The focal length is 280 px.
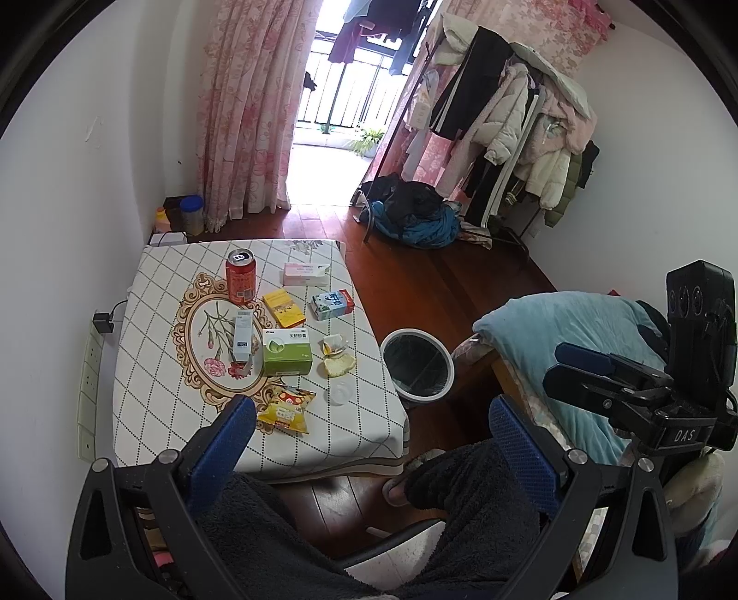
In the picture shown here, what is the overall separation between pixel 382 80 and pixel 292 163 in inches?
58.60

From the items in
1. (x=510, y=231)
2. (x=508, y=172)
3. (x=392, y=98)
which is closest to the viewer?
(x=508, y=172)

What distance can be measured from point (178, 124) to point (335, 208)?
1.15 m

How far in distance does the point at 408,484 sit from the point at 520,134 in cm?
162.4

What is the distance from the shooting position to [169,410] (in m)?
0.38

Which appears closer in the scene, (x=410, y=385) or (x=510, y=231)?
(x=410, y=385)

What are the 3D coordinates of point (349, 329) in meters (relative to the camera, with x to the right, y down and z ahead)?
(-0.048, 0.035, 0.618)

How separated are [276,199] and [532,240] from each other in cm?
201.0

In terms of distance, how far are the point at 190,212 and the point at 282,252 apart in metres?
0.84

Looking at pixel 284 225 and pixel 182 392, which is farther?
pixel 284 225

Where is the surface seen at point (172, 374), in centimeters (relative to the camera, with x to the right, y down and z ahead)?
(-36.8, 11.2, 42.0)

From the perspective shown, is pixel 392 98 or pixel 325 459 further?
pixel 392 98

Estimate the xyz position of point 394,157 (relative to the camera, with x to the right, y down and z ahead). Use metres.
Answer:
(0.131, -0.913, 1.476)

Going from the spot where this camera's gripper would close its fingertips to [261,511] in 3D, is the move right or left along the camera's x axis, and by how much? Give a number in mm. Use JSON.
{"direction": "left", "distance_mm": 145}

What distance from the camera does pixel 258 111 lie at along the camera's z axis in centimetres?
102.0

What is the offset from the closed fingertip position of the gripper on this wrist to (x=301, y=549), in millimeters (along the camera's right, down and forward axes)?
(-95, 284, 144)

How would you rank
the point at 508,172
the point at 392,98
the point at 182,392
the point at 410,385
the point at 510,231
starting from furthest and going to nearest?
the point at 392,98
the point at 510,231
the point at 508,172
the point at 410,385
the point at 182,392

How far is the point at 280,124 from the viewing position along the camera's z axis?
1127 mm

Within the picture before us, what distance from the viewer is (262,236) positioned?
1.39 meters

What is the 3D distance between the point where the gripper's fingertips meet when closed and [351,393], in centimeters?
41.1

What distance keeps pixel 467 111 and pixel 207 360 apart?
5.083 ft

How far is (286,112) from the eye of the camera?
3.546 ft

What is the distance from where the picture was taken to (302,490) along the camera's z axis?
71.1 centimetres

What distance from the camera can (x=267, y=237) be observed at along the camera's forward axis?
1397 millimetres

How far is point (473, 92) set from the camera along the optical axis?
104.4 centimetres

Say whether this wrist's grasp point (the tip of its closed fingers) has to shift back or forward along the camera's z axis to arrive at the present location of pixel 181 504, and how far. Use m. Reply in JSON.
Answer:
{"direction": "back", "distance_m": 0.084}

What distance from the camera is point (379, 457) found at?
519 mm
